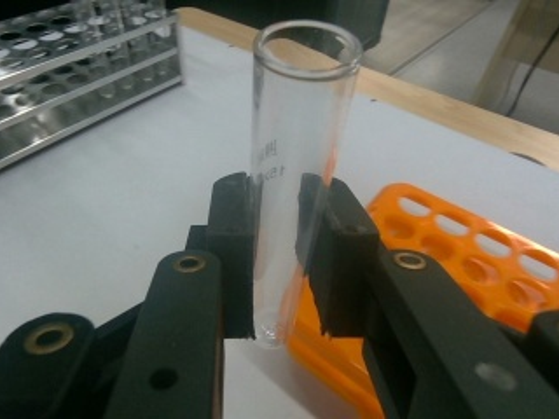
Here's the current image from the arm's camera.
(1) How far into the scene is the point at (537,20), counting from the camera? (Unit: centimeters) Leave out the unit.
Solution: 123.3
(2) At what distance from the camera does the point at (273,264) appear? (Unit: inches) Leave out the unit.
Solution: 3.4
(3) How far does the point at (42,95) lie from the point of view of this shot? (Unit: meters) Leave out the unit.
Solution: 0.291
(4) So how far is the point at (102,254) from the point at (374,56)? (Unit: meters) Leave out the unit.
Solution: 2.097
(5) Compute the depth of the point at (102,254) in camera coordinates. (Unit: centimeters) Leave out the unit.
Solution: 24.6
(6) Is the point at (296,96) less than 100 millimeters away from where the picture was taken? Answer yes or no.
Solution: yes
